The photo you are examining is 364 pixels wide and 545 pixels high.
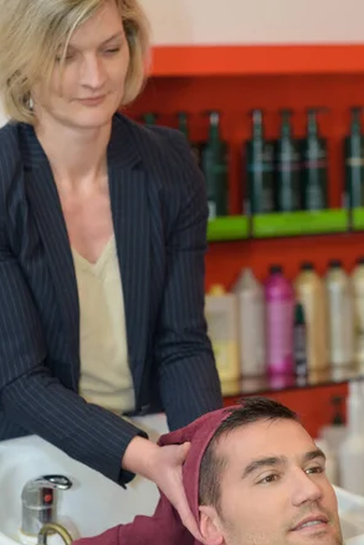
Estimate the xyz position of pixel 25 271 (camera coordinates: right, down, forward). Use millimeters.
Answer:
(-249, -2, 1883)

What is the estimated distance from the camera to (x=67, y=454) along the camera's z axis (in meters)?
1.88

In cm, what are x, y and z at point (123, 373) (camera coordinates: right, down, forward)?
(-10, 17, 198)

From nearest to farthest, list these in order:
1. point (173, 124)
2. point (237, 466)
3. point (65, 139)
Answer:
point (237, 466)
point (65, 139)
point (173, 124)

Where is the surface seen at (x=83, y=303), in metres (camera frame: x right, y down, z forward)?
(-0.16, 0.05, 1.94)

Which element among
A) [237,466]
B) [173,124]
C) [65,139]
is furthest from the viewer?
[173,124]

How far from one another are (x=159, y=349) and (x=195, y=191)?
0.28 metres

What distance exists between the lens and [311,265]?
329 centimetres

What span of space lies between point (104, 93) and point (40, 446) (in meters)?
0.57

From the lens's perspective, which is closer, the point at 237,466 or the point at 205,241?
the point at 237,466

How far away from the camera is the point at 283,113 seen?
3.20 metres

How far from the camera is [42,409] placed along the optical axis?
1802 mm

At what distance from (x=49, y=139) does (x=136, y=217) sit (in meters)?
0.19

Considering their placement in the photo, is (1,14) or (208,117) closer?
(1,14)

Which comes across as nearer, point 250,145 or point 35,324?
point 35,324

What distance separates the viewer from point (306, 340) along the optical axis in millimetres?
3215

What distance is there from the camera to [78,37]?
181 centimetres

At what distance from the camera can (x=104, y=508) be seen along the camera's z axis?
76.2 inches

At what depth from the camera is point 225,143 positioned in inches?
123

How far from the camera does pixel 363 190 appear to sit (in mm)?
3302

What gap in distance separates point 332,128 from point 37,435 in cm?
175

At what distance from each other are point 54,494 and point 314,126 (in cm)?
170

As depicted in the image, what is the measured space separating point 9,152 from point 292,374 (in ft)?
5.02
